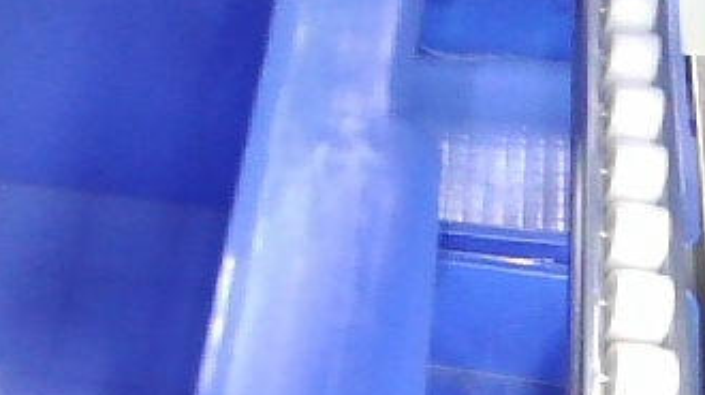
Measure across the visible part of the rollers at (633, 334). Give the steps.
True size: about 3.8 cm
Edges: (584, 336), (684, 333)
Size in the image = sqrt((684 - 584)^2 + (336 - 333)^2) = 100 px
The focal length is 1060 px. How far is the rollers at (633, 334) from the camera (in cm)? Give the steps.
Depth = focal length * true size / size in the image = 1060 * 3.8 / 100 = 40.3 cm
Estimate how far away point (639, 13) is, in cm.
53.7
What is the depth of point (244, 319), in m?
0.11
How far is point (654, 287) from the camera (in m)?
0.44
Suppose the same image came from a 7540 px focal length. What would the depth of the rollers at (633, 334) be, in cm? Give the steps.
Depth = focal length * true size / size in the image = 7540 * 3.8 / 100 = 286.5 cm
